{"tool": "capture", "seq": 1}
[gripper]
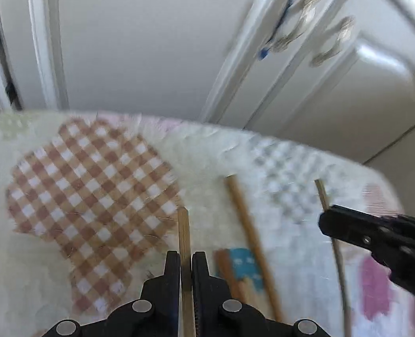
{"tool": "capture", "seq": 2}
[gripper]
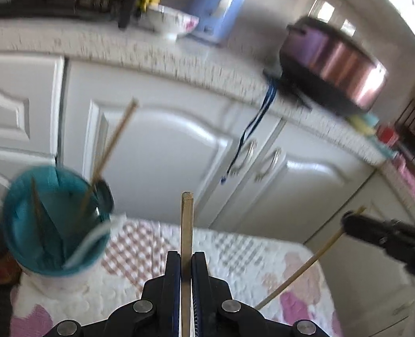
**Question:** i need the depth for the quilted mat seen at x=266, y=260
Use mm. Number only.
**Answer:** 457

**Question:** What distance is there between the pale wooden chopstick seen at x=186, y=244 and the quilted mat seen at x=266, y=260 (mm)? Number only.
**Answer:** 396

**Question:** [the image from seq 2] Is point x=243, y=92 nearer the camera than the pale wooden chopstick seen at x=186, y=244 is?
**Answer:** no

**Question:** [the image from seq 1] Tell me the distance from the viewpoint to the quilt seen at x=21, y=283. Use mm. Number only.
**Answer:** 109

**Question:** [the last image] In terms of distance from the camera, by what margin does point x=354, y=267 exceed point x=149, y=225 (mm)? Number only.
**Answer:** 246

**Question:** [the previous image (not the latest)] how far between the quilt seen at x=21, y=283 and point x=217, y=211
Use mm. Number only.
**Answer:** 151

